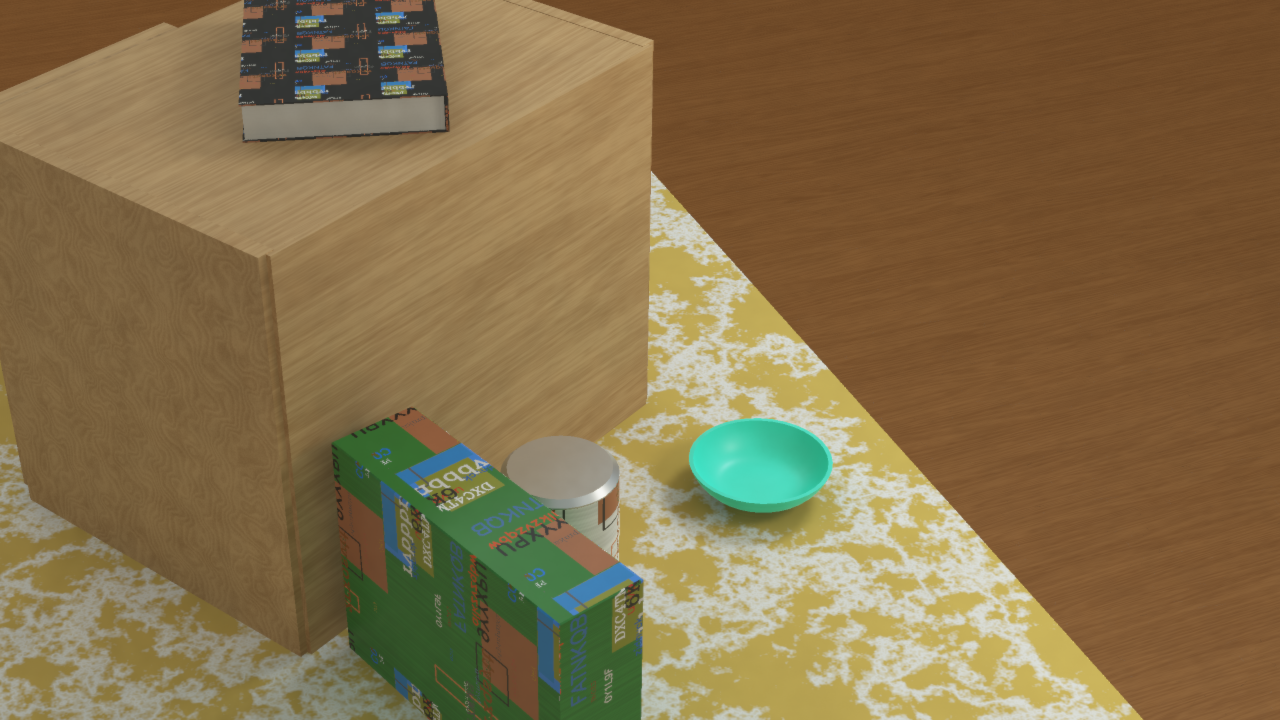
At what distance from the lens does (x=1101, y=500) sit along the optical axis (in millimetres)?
2698

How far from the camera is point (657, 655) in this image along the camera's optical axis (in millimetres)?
1271

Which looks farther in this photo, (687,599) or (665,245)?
(665,245)

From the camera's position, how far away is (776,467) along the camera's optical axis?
143.0 cm

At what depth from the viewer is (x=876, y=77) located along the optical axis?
3767 mm

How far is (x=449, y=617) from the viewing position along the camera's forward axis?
114.7 cm

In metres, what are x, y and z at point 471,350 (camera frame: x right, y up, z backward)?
(-0.108, 0.006, -1.293)

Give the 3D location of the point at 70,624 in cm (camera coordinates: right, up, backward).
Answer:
(-36.3, -16.9, -128.8)

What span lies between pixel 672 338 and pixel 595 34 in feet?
1.001

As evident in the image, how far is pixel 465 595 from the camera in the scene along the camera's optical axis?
44.17 inches

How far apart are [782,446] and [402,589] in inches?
14.11

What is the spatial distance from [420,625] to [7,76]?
9.287 feet

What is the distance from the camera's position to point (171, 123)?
1237mm

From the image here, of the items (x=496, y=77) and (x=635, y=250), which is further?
(x=635, y=250)

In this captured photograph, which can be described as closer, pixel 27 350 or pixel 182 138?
pixel 182 138

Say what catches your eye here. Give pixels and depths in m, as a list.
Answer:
- bowl (760, 464): 1.433 m

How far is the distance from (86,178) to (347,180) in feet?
0.498

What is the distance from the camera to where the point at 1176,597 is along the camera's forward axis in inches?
99.75
